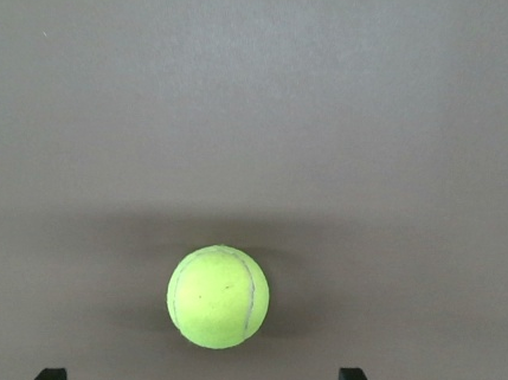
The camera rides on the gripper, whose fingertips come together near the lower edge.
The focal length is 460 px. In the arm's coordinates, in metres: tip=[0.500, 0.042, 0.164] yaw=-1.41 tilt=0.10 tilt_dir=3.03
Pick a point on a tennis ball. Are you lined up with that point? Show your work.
Tennis ball: pixel (218, 296)
Going straight down, the gripper lands at: (221, 269)
Error right in the picture ≈ -0.001 m
Error up in the picture ≈ -0.015 m
Picture right, in the arm's axes = (cos(yaw), sin(yaw)) = (cos(-1.41), sin(-1.41)) = (0.160, -0.987)
Picture up, in the arm's axes = (-sin(yaw), cos(yaw)) = (0.987, 0.160)
Move = error right × picture right + error up × picture up = -0.001 × (0.160, -0.987) + (-0.015) × (0.987, 0.160) = (-0.015, -0.001) m
Goal = tip + move = (0.500, 0.042) + (-0.015, -0.001) = (0.485, 0.041) m
Length of the move = √((-0.015)² + (-0.001)²) = 0.015 m
Lined up (within 0.02 m)? 0.015 < 0.02, so yes
